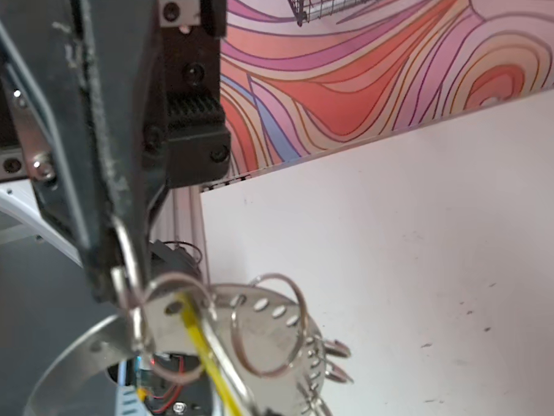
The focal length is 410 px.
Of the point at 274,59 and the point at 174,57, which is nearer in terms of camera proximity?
the point at 174,57

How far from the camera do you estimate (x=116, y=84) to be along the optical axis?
0.089m

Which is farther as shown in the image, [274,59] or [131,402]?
[274,59]

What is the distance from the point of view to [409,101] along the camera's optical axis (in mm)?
767

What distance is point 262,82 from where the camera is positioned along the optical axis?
67.6 cm

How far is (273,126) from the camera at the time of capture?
0.734 m

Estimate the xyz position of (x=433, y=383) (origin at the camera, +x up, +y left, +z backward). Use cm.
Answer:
(-17.2, -15.9, -46.3)

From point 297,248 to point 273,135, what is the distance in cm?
23.3

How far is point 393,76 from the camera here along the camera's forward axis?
2.387ft

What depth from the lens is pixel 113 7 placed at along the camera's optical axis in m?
0.104

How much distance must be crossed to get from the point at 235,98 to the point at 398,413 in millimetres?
478

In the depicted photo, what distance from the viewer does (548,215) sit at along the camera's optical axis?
58.1 cm

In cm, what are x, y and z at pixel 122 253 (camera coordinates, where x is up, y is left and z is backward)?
(-0.8, 2.9, -7.3)

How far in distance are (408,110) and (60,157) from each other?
768 millimetres

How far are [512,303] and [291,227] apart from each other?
0.915 feet

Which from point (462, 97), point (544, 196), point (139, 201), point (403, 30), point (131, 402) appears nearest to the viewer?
point (139, 201)

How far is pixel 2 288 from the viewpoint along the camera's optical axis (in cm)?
61.4
